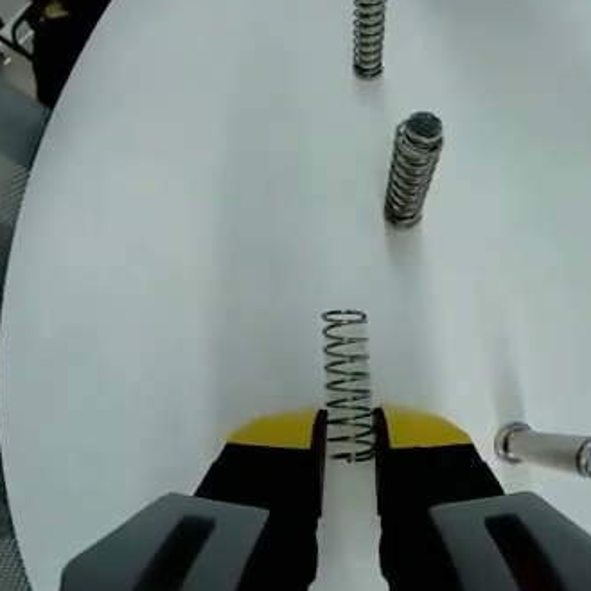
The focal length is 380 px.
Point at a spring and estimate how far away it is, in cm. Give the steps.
Position in the image: (345, 326)
Edge pixels: (325, 386), (368, 384)
Size in pixels = sqrt((368 - 325)^2 + (386 - 384)^2) = 43 px
Physical size ≈ 1.6 cm
Distance = focal length * physical size / size in pixels = 380 * 1.6 / 43 = 14.1 cm
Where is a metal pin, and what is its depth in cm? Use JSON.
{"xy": [575, 453], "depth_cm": 7.6}
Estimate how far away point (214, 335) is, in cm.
14.2
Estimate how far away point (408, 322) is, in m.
0.144
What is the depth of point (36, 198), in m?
0.172
